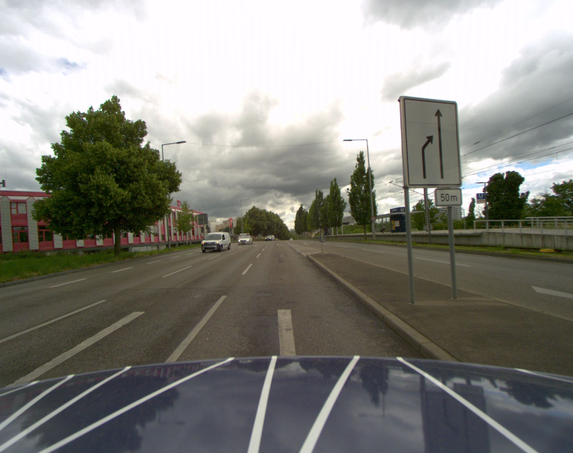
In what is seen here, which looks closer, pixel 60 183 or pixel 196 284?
pixel 196 284

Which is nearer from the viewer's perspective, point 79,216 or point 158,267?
point 158,267

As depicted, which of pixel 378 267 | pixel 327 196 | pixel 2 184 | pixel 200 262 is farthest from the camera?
pixel 327 196

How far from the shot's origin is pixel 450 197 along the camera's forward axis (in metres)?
4.61

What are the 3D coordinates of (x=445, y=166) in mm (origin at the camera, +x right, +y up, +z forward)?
(2853, 1078, 4573)

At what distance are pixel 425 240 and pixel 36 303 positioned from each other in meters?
30.2

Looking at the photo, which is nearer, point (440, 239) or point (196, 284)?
point (196, 284)

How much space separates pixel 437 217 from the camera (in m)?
48.4

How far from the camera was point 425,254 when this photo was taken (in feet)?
46.7

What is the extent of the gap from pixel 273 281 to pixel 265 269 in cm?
298

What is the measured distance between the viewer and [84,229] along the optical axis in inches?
596

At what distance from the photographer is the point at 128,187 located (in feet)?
56.3

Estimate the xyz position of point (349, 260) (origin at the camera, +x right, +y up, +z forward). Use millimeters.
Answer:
(2875, -1604, 11357)

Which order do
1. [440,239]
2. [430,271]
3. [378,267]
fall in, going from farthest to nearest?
[440,239] → [378,267] → [430,271]

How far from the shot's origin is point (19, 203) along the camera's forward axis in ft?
89.3

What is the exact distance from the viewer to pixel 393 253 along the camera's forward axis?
14946mm

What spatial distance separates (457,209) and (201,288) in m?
6.73

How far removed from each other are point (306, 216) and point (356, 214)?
1520 inches

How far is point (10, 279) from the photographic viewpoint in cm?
916

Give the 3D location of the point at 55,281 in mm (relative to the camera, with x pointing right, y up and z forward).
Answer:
(-10040, -2388, 10017)

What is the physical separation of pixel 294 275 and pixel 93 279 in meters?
8.14

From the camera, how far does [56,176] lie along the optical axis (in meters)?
16.1

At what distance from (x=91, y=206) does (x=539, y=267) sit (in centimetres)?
2341
